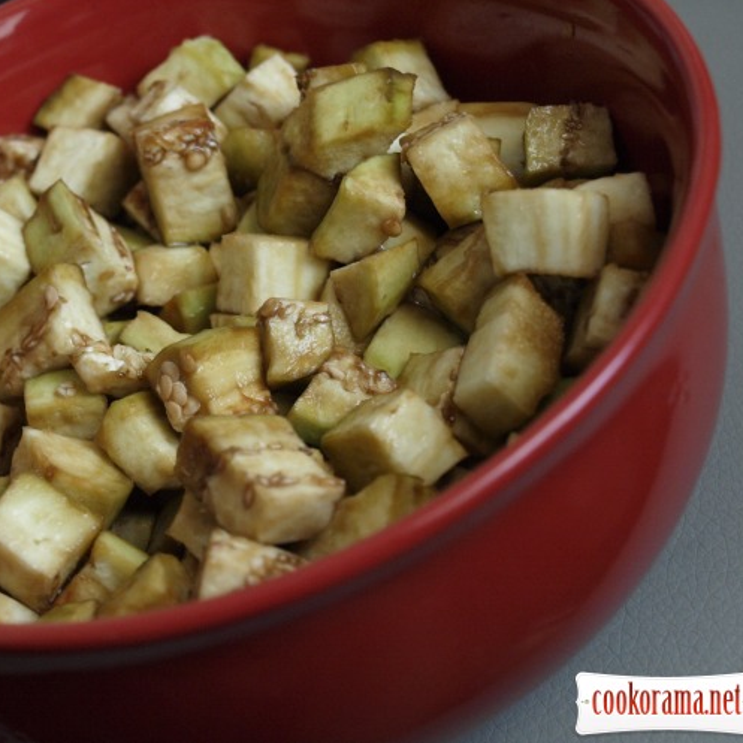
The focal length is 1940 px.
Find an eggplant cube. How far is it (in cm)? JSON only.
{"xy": [257, 477], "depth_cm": 36.4}
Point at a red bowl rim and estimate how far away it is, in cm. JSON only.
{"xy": [338, 564], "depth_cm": 32.9}
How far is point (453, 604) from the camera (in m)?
0.347
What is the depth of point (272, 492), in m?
0.359
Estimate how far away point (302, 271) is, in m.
0.443
